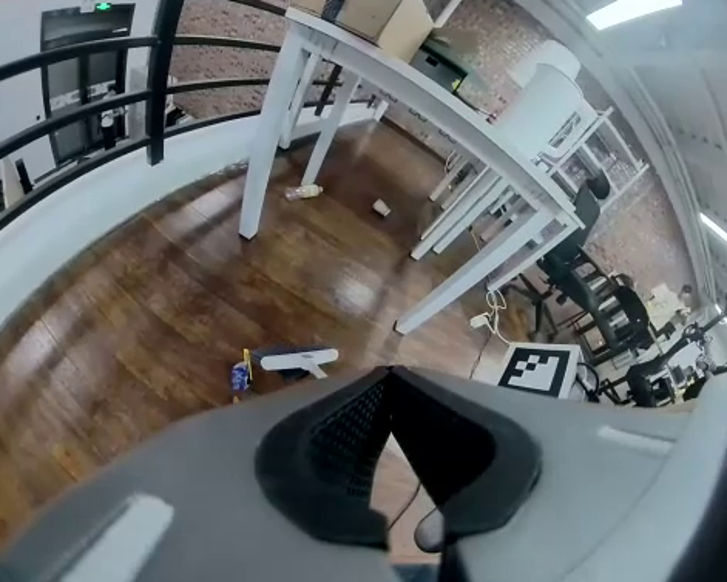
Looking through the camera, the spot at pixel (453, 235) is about 1.3 metres away.
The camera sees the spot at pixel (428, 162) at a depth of 2.6 metres.
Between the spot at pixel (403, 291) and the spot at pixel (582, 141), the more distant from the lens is the spot at pixel (582, 141).
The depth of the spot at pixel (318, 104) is 1.5 metres.
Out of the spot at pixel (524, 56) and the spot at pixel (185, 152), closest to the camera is the spot at pixel (524, 56).
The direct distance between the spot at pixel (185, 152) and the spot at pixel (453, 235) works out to 1.5 metres.
